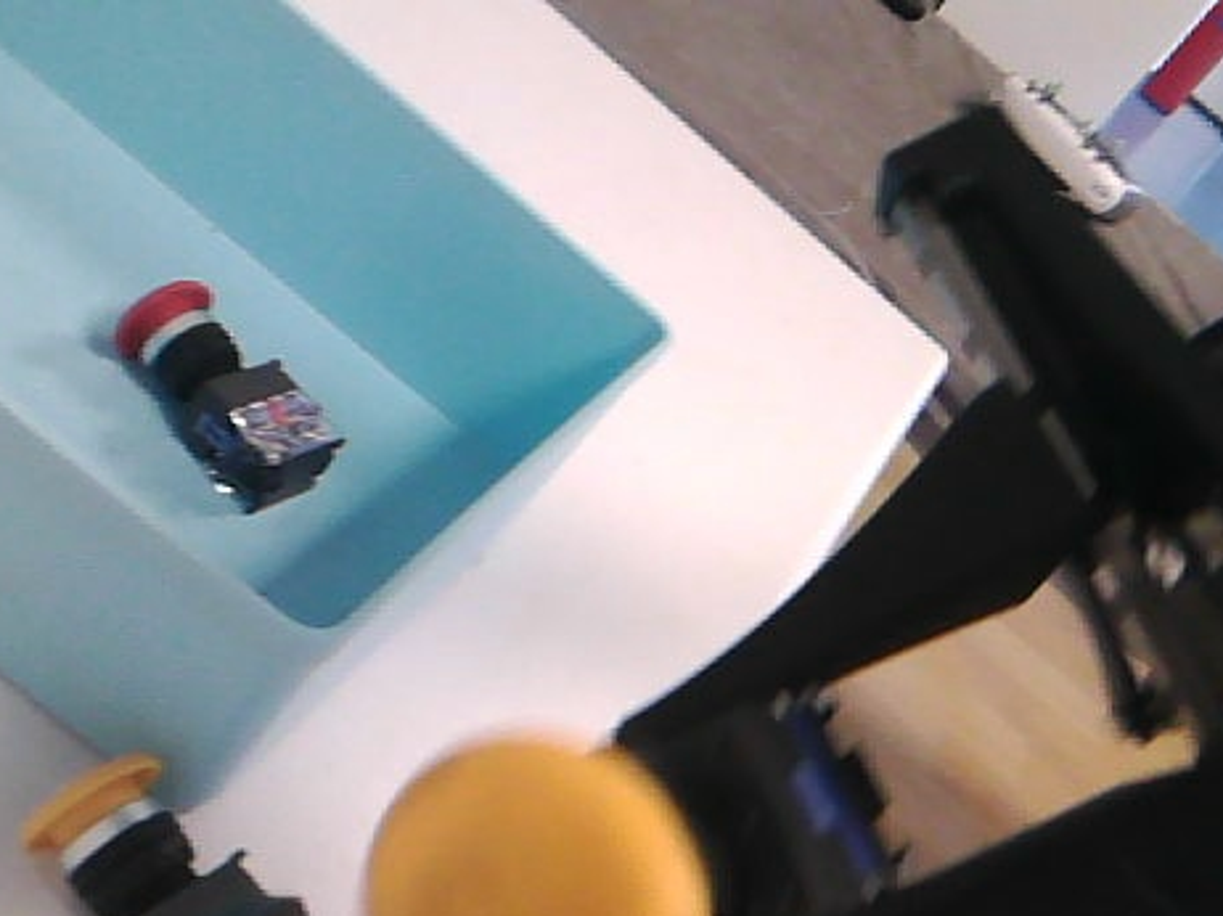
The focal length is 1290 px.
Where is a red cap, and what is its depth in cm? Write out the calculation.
Position in the image: (183, 297)
Edge pixels: (114, 345), (201, 284)
Apparent span = √((201 − 114)² + (345 − 284)²) = 106 px
Real span ≈ 3.6 cm
Distance from the camera = focal length × real span / apparent span = 1290 × 3.6 / 106 = 43.8 cm
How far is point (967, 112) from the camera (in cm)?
19.5
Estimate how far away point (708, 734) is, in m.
0.170
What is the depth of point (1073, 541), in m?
0.177
